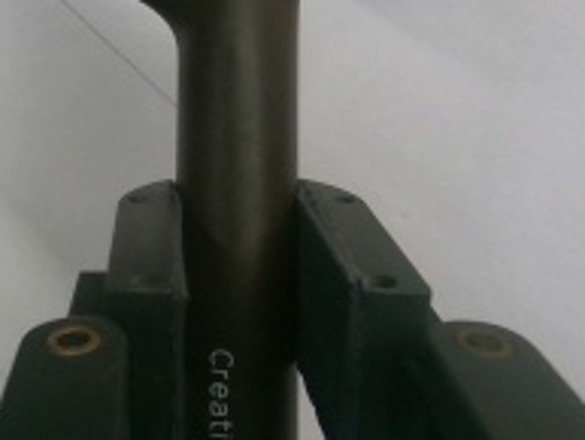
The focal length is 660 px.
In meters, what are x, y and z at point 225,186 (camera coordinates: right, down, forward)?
(-0.009, -0.004, 0.087)

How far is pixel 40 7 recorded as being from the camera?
0.711 ft

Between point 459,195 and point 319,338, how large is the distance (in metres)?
0.137

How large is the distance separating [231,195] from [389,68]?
0.151 metres

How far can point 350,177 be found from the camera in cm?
20.8

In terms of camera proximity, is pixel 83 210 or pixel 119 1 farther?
pixel 119 1

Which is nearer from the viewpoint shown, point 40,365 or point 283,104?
point 40,365

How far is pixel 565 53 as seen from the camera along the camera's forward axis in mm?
237

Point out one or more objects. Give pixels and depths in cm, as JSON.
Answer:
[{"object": "comb handle", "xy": [231, 253], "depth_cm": 8.6}]

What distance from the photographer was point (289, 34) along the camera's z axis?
3.50 inches

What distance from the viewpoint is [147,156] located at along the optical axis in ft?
0.659

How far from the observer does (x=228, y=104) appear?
0.087 meters

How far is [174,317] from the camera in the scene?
70mm

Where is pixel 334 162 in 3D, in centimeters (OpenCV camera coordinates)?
(1.2, -1.8, 20.9)

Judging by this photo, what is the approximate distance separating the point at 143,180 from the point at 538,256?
4.62 inches

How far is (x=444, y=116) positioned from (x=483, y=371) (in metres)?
0.162

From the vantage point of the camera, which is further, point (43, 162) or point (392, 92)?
point (392, 92)

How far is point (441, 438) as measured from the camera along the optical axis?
66 mm
